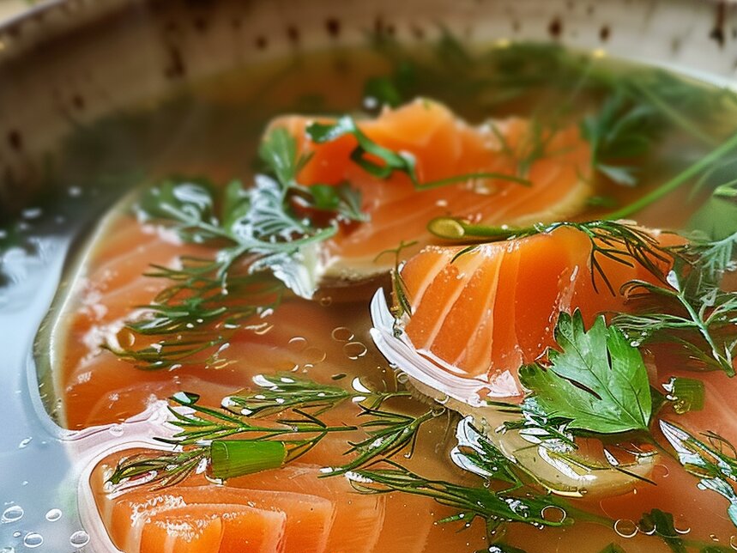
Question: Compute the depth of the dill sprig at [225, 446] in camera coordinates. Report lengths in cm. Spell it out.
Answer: Twenty-one centimetres.

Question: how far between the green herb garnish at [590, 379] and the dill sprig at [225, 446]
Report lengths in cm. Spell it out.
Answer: Six centimetres.

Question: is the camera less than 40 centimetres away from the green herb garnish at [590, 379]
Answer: Yes.

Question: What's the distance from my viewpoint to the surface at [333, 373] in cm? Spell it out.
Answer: Twenty-three centimetres.

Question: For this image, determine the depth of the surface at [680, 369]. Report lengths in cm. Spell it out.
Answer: Twenty-two centimetres.

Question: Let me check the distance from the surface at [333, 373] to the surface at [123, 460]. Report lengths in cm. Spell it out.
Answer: Four centimetres.

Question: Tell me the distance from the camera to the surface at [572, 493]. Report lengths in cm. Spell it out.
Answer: Twenty-one centimetres.

